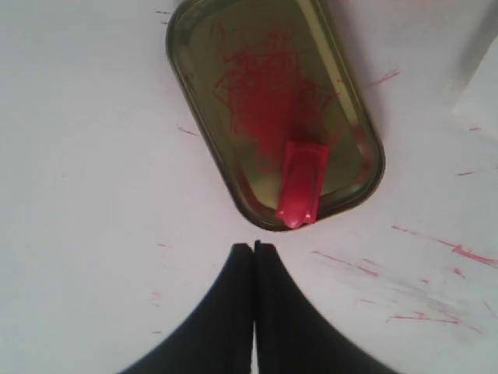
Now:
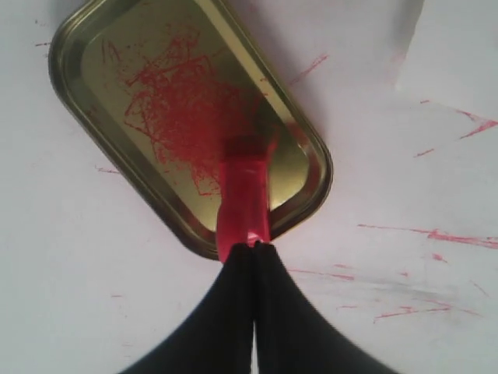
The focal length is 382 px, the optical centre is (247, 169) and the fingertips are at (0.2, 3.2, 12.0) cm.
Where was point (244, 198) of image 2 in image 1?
[304, 175]
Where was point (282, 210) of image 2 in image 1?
[329, 198]
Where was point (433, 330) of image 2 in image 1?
[439, 340]
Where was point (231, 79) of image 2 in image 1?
[312, 75]
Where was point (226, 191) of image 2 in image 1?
[289, 167]
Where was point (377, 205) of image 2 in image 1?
[414, 211]
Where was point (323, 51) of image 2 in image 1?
[396, 67]
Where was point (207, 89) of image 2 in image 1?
[289, 80]
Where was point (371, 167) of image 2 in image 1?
[416, 176]
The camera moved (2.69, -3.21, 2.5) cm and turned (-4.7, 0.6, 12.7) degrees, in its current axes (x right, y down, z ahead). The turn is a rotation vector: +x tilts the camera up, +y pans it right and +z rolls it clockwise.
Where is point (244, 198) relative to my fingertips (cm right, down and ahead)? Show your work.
Match in image 1: (304, 175)
Lens distortion: small
Without the rotation = (304, 175) rotated by (4.7, -0.6, -12.7) degrees = (297, 132)
Shift in y = 132 - 198 = -66 px
Pixels from centre = 132 - 169 = -37 px
Depth = (focal length * move down - pixels from centre * move ahead) / shift = (382 * (-3.21) - (-37) * 2.5) / (-66) = (-1226.22 - (-92.5)) / (-66) = -1133.72 / (-66) = 17.2 cm
Right of the camera = (x - centre x) * depth / focal length = (244 - 247) * 17.2 / 382 = -0.1 cm
Down from the camera = (y - centre y) * depth / focal length = (198 - 169) * 17.2 / 382 = 1.3 cm
From the fingertips = (right, down, depth) - fingertips = (-0.1, 1.3, 17.2) - (0.2, 3.2, 12.0) = (-0.3, -1.9, 5.2) cm
Would the fingertips close on that exact spot? no
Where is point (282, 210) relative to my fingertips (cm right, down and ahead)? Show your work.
Match in image 1: (329, 198)
Lens distortion: small
Without the rotation = (329, 198) rotated by (4.7, -0.6, -12.7) degrees = (326, 149)
Shift in y = 149 - 210 = -61 px
Pixels from centre = 149 - 169 = -20 px
Depth = (focal length * move down - pixels from centre * move ahead) / shift = (382 * (-3.21) - (-20) * 2.5) / (-61) = (-1226.22 - (-50)) / (-61) = -1176.22 / (-61) = 19.3 cm
Right of the camera = (x - centre x) * depth / focal length = (282 - 247) * 19.3 / 382 = 1.8 cm
Down from the camera = (y - centre y) * depth / focal length = (210 - 169) * 19.3 / 382 = 2.1 cm
From the fingertips = (right, down, depth) - fingertips = (1.8, 2.1, 19.3) - (0.2, 3.2, 12.0) = (1.6, -1.1, 7.3) cm
Would the fingertips close on that exact spot? no
